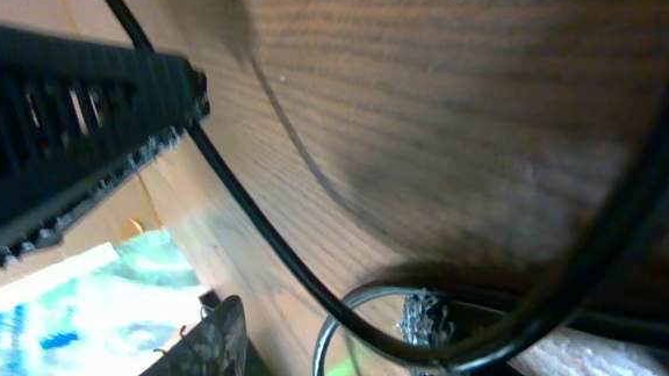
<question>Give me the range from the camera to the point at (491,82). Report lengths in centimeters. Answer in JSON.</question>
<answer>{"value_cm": 5.5}</answer>
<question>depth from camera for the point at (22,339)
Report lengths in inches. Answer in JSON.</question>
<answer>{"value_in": 28.7}</answer>
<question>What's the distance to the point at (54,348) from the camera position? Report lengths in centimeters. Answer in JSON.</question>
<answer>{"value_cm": 76.4}</answer>
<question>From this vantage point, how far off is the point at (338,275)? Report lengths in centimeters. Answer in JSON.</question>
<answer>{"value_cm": 12.8}</answer>
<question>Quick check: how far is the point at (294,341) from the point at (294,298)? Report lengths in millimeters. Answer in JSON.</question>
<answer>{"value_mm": 54}</answer>
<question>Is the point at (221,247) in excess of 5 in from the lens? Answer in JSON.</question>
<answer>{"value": true}</answer>
